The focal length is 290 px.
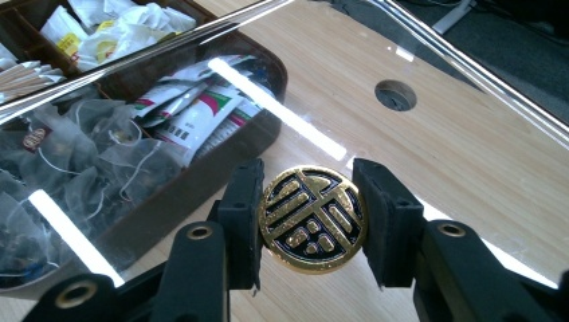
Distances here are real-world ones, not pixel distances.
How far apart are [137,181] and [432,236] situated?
7.49 inches

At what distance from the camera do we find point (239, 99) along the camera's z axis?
0.799ft

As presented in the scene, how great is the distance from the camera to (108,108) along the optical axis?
22.4 cm

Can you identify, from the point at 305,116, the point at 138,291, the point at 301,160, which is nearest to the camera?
the point at 138,291

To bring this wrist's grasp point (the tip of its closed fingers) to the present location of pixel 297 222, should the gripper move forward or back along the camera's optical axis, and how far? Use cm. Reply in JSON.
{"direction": "back", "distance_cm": 2.6}

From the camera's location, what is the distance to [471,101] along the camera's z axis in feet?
1.130

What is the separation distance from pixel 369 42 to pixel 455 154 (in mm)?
185

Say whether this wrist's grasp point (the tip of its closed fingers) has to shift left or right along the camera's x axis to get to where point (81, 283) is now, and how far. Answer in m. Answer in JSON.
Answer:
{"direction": "left", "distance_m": 0.048}

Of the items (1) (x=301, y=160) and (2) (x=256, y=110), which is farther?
(1) (x=301, y=160)

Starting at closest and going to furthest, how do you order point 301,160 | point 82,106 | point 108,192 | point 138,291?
point 138,291 → point 108,192 → point 82,106 → point 301,160

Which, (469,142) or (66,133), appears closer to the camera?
(66,133)

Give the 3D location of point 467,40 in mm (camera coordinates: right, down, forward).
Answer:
(945, -617, 1489)

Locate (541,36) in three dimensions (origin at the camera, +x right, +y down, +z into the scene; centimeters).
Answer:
(138.8, -66.9, 156.5)

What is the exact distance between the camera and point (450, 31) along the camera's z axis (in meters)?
1.516

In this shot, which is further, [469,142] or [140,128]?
[469,142]

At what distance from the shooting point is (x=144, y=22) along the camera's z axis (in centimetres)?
29.4

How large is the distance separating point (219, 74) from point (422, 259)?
242mm

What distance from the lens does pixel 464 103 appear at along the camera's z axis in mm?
342

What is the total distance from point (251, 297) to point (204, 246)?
0.571 ft

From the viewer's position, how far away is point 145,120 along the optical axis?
9.34 inches

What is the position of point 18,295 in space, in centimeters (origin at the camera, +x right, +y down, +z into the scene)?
(-14.7, 7.5, 16.1)

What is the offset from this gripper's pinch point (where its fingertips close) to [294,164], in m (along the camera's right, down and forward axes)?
(0.001, -0.003, 0.166)

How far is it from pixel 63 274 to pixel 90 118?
11.2 centimetres

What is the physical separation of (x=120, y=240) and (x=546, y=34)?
7.186 ft

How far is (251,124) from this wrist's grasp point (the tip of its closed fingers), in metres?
0.127

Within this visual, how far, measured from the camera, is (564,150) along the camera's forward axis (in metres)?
0.317

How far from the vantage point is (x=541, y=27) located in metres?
1.579
